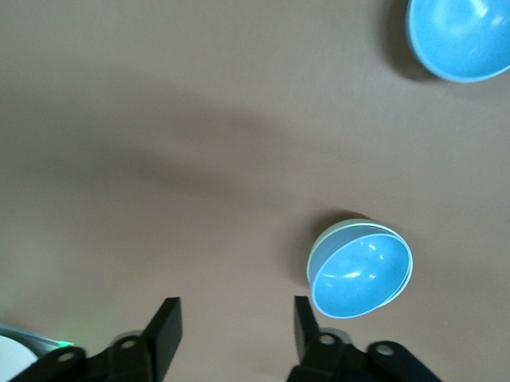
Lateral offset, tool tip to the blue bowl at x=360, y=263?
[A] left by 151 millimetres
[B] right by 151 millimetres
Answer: B
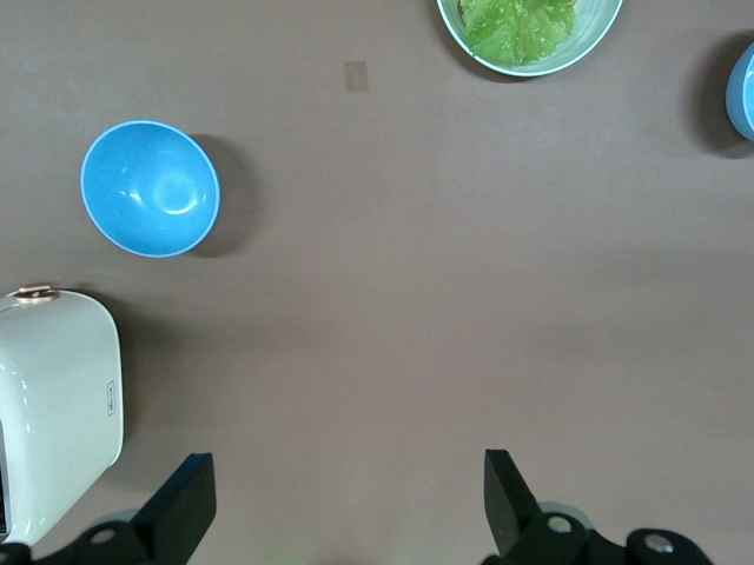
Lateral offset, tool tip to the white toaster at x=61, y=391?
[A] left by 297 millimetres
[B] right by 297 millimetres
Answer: A
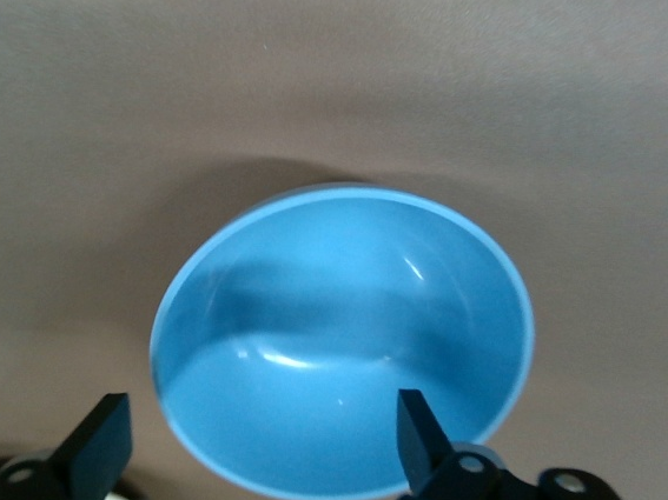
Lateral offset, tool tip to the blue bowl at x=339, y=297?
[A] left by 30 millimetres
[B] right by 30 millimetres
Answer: B
